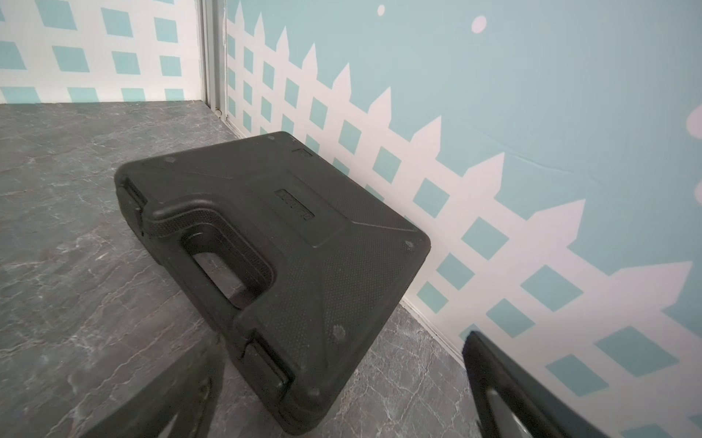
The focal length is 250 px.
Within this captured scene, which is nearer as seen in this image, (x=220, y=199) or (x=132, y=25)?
(x=220, y=199)

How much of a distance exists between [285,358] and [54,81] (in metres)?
0.516

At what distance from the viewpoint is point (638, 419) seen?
0.207 m

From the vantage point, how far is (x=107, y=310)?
17.9cm

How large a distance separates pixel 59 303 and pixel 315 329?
190mm

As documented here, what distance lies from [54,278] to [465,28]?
0.374m

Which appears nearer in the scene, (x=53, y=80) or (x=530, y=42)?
(x=530, y=42)

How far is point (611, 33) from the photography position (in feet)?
0.514

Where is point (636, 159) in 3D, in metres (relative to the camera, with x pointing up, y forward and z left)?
(0.037, 0.165, -0.187)

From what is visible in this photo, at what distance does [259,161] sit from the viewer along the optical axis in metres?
0.254

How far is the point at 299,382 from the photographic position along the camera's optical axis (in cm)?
13.3

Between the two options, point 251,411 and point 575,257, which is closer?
point 251,411

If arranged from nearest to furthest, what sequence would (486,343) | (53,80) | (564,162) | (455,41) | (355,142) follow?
(486,343) → (564,162) → (455,41) → (355,142) → (53,80)

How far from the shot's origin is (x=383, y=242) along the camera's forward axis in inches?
9.00

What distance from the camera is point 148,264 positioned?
0.212m

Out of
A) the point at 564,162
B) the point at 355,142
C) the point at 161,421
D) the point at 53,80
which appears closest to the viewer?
the point at 161,421

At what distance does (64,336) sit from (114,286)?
0.039 meters

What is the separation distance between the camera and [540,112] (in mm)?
189

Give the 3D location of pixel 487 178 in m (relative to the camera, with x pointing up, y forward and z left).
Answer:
(0.034, 0.223, -0.122)

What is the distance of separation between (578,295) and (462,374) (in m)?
0.116

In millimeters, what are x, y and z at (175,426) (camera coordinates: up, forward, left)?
(-62, 80, 57)

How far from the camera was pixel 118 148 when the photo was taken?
30.0 cm

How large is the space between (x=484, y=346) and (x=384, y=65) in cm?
25.6
